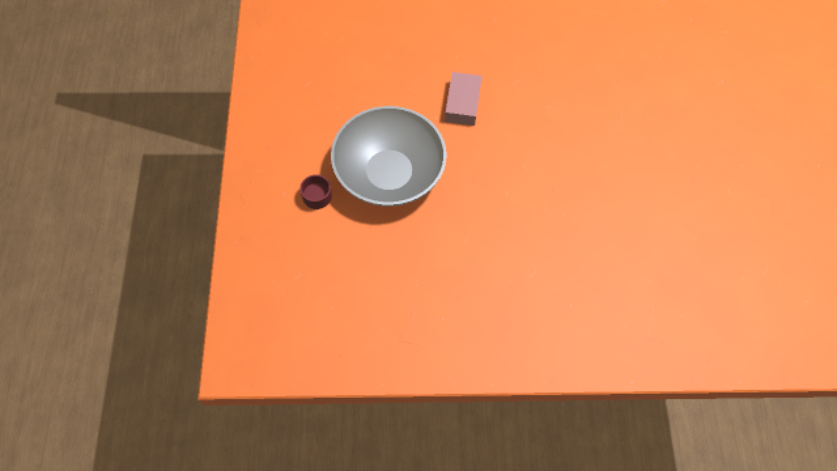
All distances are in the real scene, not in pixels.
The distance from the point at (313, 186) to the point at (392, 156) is 4.1 inches.
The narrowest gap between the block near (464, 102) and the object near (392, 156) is 1.4 inches.
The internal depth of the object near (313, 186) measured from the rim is 0.6 inches.
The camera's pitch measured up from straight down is 26°.
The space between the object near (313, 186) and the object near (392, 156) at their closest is 0.5 inches.
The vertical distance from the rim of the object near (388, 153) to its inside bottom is 1.4 inches.
